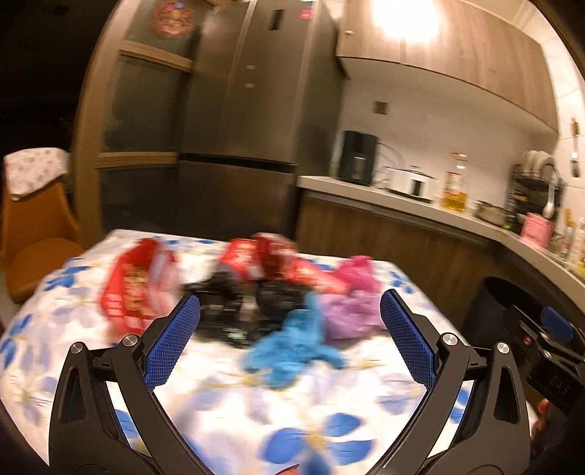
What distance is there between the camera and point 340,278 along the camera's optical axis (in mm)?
315

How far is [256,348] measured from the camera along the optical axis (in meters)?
0.212

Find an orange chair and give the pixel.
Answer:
[32, 241]

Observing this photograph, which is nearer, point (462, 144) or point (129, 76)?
point (129, 76)

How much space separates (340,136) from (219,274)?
4.463 feet

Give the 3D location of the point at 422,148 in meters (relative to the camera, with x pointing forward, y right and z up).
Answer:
(1.170, 0.846, 0.537)

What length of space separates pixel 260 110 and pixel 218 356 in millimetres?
905

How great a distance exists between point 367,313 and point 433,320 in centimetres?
20.0

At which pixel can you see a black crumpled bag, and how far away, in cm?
(234, 306), 25.4 cm

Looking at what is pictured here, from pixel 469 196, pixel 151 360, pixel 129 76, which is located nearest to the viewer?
pixel 151 360

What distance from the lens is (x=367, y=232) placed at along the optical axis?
913 millimetres

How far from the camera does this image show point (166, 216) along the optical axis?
48.73 inches

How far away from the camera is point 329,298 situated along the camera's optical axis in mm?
252

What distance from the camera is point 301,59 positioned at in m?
0.707

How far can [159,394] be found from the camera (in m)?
0.136

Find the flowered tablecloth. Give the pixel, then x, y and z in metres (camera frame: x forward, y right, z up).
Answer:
[227,398], at (0.159, -0.058, -0.154)

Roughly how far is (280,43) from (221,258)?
951 millimetres

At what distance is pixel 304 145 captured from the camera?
0.931m

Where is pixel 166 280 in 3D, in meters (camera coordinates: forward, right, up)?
(0.249, -0.158, -0.061)

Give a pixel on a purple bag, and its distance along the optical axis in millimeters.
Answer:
(350, 310), 251 millimeters

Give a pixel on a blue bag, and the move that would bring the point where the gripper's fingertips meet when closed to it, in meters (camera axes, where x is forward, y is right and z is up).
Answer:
[296, 339], offset (0.078, 0.007, -0.074)

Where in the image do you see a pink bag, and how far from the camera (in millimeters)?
[357, 271], 332 millimeters

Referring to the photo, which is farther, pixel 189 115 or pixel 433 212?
pixel 189 115
